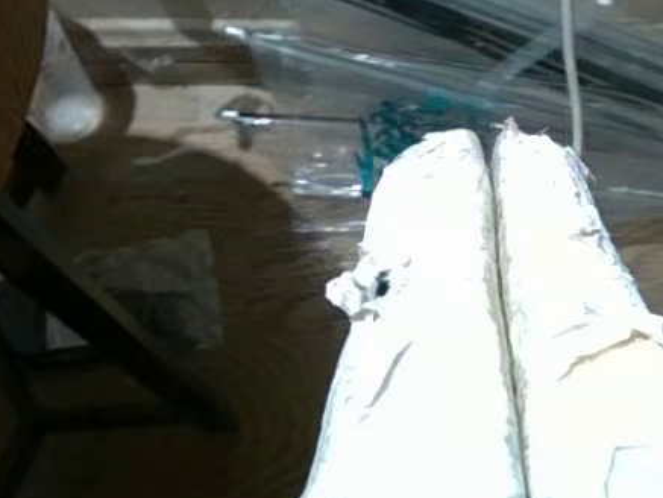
the depth at the spot at pixel [293, 49]? Roughly is fine. The distance between the lens and the spot at pixel [293, 49] is 75cm.
the depth at the spot at pixel [103, 75]? Roughly is fine. The distance between the lens and the spot at pixel [103, 75] is 90cm.
the depth at the spot at pixel [246, 316]? Roughly is fine. The distance between the lens and the spot at pixel [246, 316] is 79cm.
the depth at the spot at pixel [213, 283]? Roughly is fine. The distance between the lens and the spot at pixel [213, 283] is 81cm.
the depth at the spot at pixel [405, 348]? Roughly is fine. The distance between the lens and the spot at pixel [405, 348] is 9cm.
the depth at the spot at pixel [111, 474]? Roughly is fine. The distance between the lens and the spot at pixel [111, 474] is 76cm.
Guess how far the spot at pixel [138, 371] is from the lens. Roughly is fine. The spot at pixel [138, 371] has a depth from the camera of 59cm.
I want to know how far the spot at pixel [111, 474] is from the spot at pixel [213, 283]. Roughly is fine. Taking depth into account, the spot at pixel [111, 474] and the spot at pixel [213, 283] are 17cm apart.
